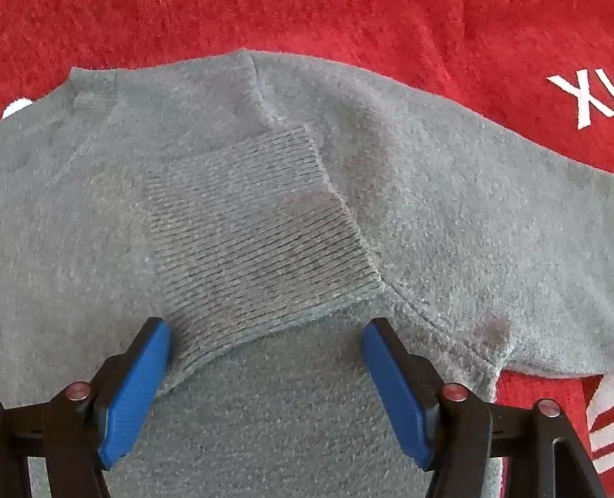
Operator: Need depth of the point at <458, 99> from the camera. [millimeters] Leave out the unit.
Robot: 184
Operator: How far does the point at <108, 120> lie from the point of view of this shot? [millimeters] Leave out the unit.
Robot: 152
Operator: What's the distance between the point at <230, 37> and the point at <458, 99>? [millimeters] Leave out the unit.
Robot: 146
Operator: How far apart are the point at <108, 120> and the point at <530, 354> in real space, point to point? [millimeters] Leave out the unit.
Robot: 240
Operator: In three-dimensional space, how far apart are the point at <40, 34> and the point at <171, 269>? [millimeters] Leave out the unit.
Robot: 169
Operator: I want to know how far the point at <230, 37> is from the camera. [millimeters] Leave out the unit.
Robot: 180
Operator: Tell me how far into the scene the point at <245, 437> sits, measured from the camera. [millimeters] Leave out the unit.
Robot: 111
